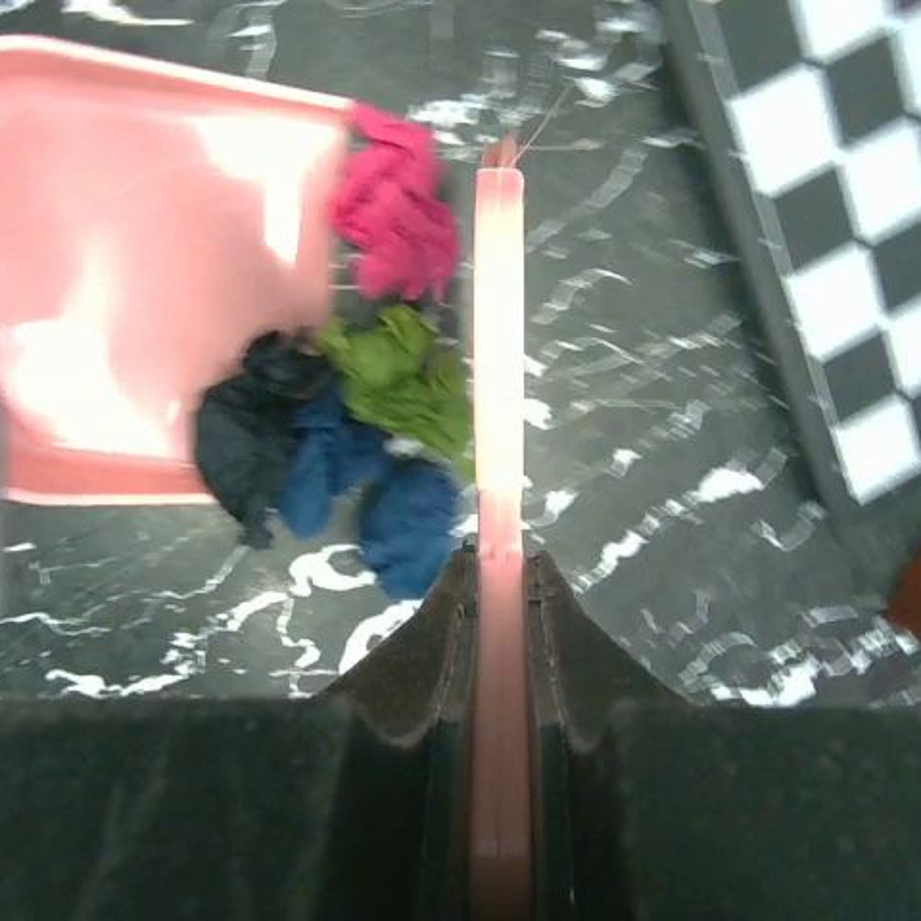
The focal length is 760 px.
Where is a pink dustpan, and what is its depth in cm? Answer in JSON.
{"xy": [91, 267], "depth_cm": 25.3}
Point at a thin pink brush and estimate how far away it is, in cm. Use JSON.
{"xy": [499, 384], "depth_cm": 13.7}
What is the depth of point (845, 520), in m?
0.34
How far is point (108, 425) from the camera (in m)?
0.27
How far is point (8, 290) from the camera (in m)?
0.24
